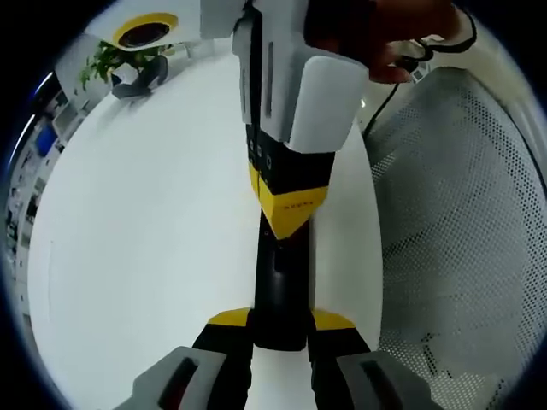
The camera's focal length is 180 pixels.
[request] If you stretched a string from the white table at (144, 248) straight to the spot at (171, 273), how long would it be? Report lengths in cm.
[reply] 4.3
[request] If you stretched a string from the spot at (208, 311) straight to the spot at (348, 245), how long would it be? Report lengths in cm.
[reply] 12.3
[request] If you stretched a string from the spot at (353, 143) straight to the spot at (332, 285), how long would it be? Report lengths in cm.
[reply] 15.0
